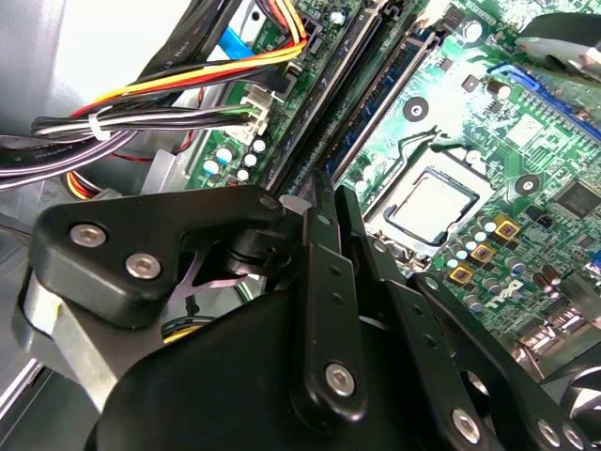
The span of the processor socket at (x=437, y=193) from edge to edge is 5.5 cm.
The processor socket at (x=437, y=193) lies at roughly 19.4 cm from the camera.
